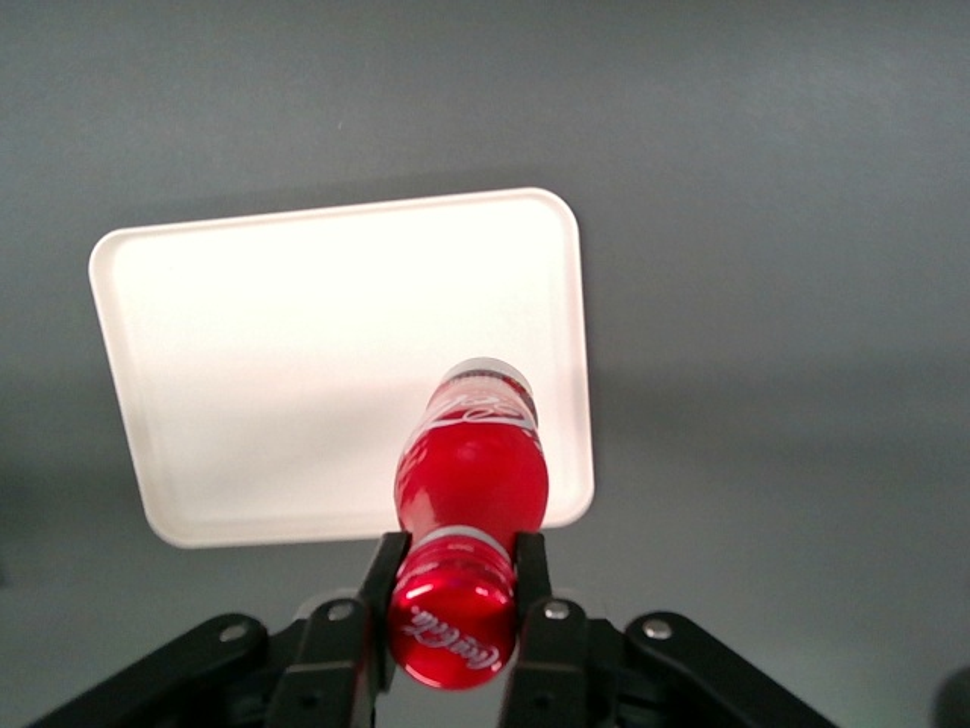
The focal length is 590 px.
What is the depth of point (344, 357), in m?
0.472
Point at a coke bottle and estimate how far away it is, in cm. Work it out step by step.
Location: (473, 478)
Edges: (399, 519), (538, 527)
Apparent size = sqrt((538 - 399)^2 + (527 - 519)^2) = 139 px
Actual size: about 4.4 cm
Depth = focal length * actual size / apparent size = 590 * 4.4 / 139 = 18.7 cm
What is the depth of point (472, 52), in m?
0.423
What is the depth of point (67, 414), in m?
0.493
